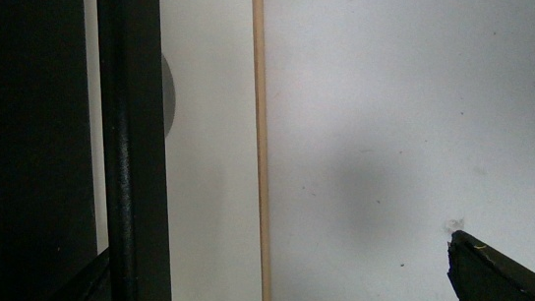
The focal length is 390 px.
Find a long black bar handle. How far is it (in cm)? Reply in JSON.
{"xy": [131, 159], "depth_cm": 8.2}
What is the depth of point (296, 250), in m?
0.23
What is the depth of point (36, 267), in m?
0.09
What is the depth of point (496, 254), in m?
0.09
